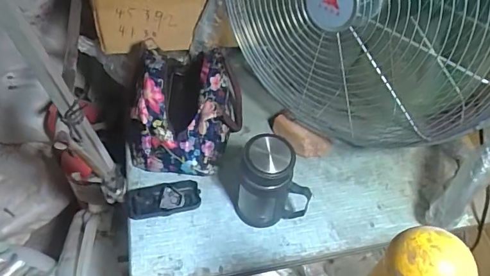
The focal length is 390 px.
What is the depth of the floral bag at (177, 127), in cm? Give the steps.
Edge pixels: (200, 53), (200, 176)
Physical span ≈ 22.0 cm
Apparent span = 176 - 53 = 123 px
Depth = focal length · physical span / apparent span = 390 · 22.0 / 123 = 69.8 cm
